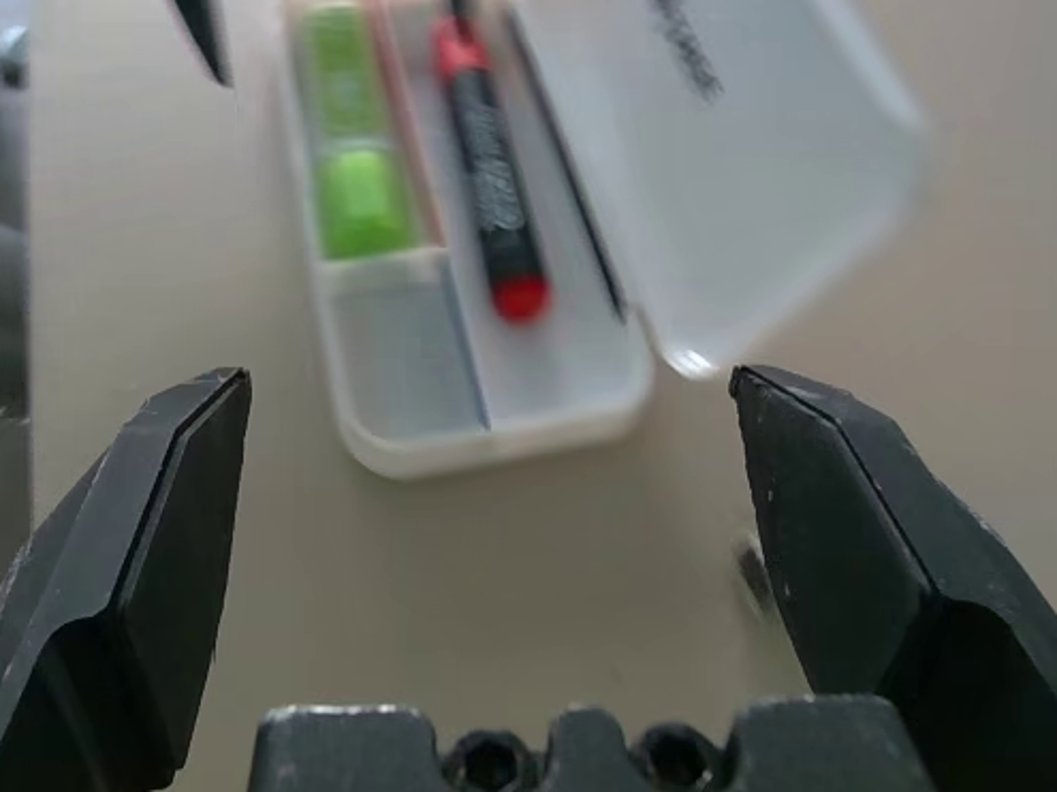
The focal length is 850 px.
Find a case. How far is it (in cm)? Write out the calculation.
Location: (718, 135)
Edge pixels: (312, 279), (848, 5)
Apparent size = √((848 − 312)² + (279 − 5)²) = 602 px
Real size ≈ 15.6 cm
Depth = focal length × real size / apparent size = 850 × 15.6 / 602 = 22.0 cm
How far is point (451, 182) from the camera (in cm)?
28.1
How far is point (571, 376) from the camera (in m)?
0.24
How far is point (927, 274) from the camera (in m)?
0.27
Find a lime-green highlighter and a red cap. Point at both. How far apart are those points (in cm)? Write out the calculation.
Lime-green highlighter: pixel (361, 184), depth ≈ 26.3 cm
Red cap: pixel (522, 297), depth ≈ 24.4 cm
Difference in the image plane ≈ 6.0 cm
Depth difference = 26.3 − 24.4 = 1.9 cm
Straight-line distance = √(difference in the image plane² + depth difference²) = √(6.0² + 1.9²) = 6.3 cm
